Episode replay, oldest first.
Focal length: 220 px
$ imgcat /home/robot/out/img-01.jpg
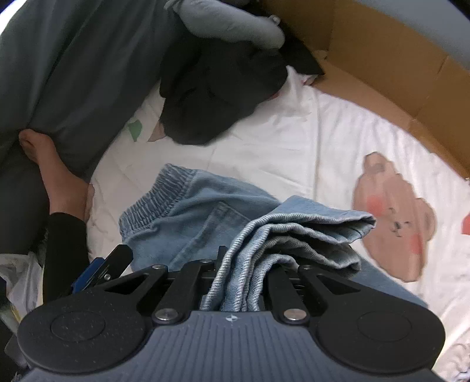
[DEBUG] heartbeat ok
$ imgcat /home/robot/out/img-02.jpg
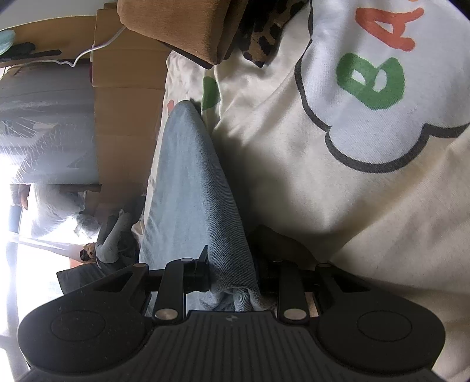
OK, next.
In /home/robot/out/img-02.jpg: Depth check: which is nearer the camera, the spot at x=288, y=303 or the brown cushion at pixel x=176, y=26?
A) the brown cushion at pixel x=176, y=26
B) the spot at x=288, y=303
B
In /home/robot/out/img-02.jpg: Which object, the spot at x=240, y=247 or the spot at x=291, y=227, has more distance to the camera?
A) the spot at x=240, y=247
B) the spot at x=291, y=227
B
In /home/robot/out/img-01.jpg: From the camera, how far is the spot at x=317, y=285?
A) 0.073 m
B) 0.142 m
A
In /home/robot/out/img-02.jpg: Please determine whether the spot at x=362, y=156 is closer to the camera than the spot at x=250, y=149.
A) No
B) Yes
B
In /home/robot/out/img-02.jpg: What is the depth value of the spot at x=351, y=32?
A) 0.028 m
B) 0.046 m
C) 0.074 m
C
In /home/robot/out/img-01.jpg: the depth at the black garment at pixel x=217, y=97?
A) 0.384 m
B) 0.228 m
A
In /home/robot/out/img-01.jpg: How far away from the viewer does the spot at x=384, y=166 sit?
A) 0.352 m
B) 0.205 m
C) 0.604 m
A
